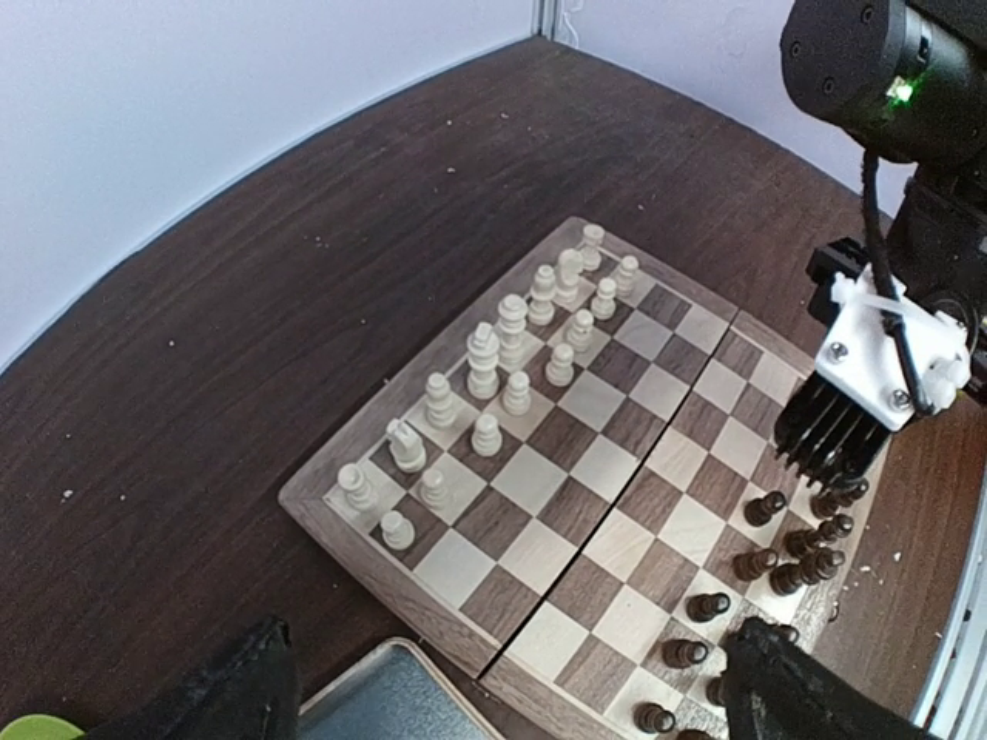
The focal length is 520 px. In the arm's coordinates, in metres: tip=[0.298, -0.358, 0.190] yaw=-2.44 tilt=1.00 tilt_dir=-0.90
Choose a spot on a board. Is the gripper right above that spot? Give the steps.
Board: pixel (571, 551)
Going straight down, the gripper lands at: (498, 671)
Error right in the image ≈ 0.037 m
Error up in the image ≈ 0.061 m
Image right, in the arm's axes = (cos(yaw), sin(yaw)) = (cos(-2.44), sin(-2.44)) = (-0.764, -0.645)
Image up, in the arm's axes = (-sin(yaw), cos(yaw)) = (0.645, -0.764)
Move = error right × image right + error up × image up = 0.037 × (-0.764, -0.645) + 0.061 × (0.645, -0.764) = (0.011, -0.070) m
Target = tip + move = (0.298, -0.358) + (0.011, -0.070) = (0.309, -0.428) m
Distance to move = √(0.011² + (-0.070)²) = 0.071 m
Lined up (within 0.02 m)? 0.071 ≥ 0.02, so no
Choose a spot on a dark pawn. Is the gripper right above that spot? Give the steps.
Dark pawn: pixel (759, 509)
Going straight down, the gripper lands at: (498, 671)
Error right in the image ≈ 0.140 m
Error up in the image ≈ 0.076 m
Image right, in the arm's axes = (cos(yaw), sin(yaw)) = (cos(-2.44), sin(-2.44)) = (-0.764, -0.645)
Image up, in the arm's axes = (-sin(yaw), cos(yaw)) = (0.645, -0.764)
Move = error right × image right + error up × image up = 0.140 × (-0.764, -0.645) + 0.076 × (0.645, -0.764) = (-0.058, -0.148) m
Target = tip + move = (0.298, -0.358) + (-0.058, -0.148) = (0.240, -0.506) m
Distance to move = √((-0.058)² + (-0.148)²) = 0.159 m
Lined up (within 0.02 m)? 0.159 ≥ 0.02, so no
